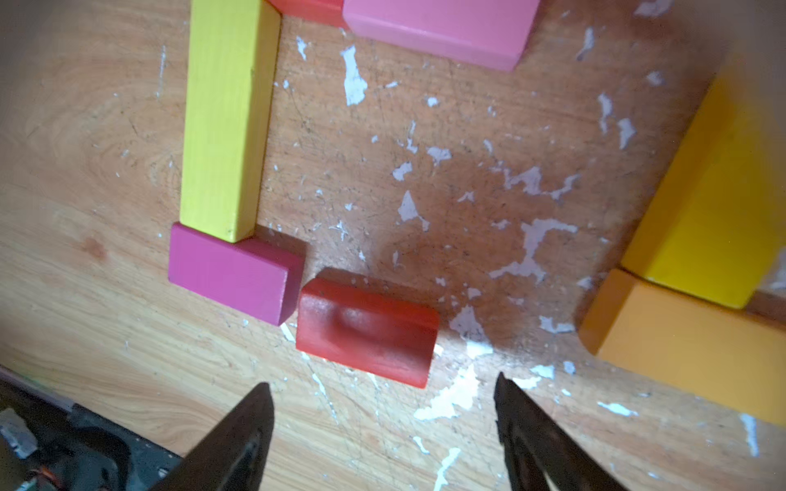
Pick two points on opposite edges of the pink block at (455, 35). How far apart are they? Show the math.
Physical size ≈ 5.9 cm
Edge pixels: (359, 35), (529, 35)
Size in pixels = 529 - 359 = 170 px
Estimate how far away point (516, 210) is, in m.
0.108
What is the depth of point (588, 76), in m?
0.095
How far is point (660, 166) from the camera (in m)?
0.095
